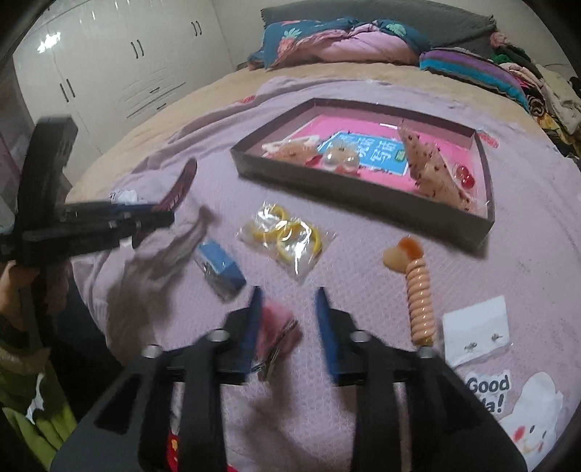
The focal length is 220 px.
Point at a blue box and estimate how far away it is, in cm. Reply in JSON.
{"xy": [219, 266], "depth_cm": 16.7}
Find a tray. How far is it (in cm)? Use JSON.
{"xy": [348, 186], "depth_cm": 19.6}
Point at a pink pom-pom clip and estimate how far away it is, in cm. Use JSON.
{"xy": [275, 334], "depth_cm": 13.3}
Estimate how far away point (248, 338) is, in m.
0.080
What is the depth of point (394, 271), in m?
0.161
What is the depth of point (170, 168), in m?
0.375
